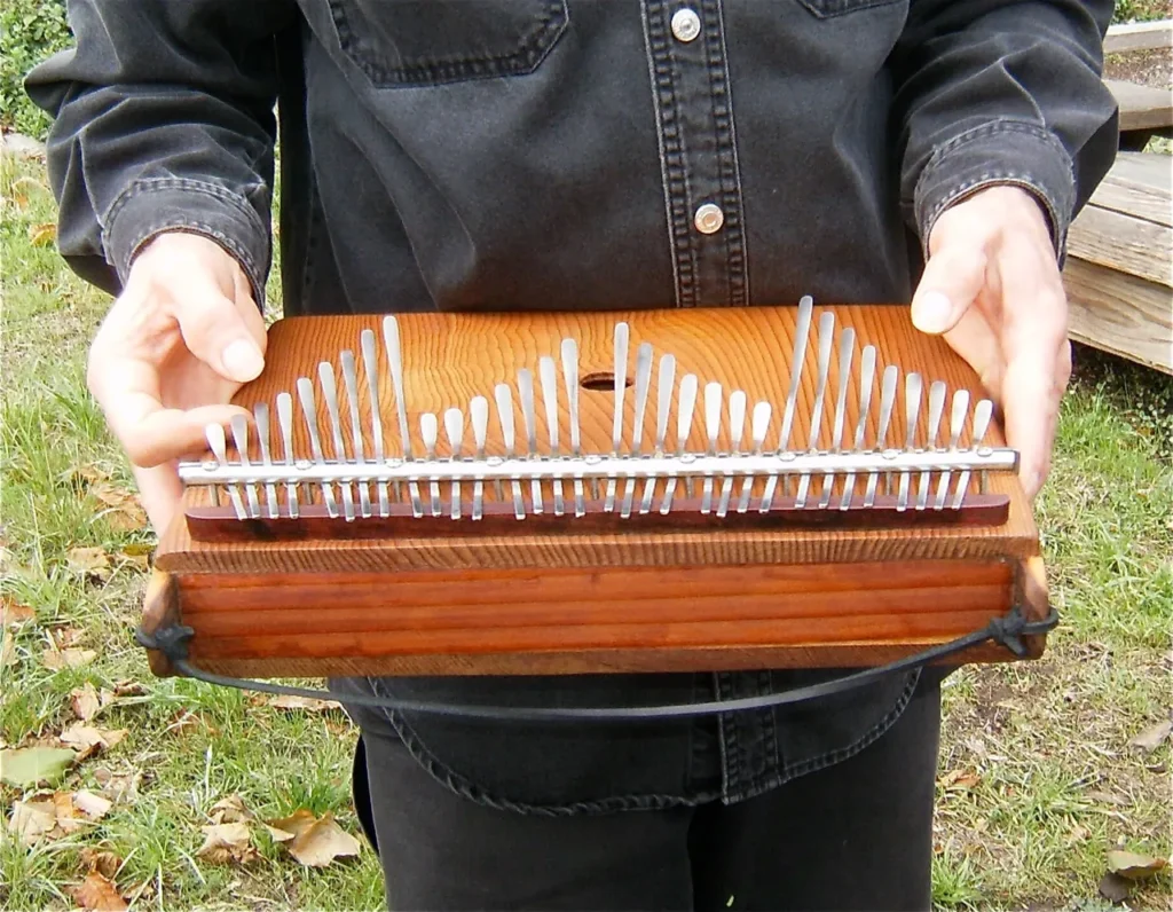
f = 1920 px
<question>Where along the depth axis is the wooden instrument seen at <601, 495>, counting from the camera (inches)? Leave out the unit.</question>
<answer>32.5</answer>
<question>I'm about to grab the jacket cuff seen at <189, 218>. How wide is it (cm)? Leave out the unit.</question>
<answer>7.9</answer>
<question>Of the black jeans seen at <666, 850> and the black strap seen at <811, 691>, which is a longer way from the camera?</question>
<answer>black jeans</answer>
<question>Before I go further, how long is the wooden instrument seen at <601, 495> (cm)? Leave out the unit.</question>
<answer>36.6</answer>
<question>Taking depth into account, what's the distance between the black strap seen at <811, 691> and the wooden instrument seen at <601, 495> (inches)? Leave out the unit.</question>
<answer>5.1</answer>
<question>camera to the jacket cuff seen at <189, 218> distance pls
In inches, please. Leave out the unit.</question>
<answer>36.4</answer>
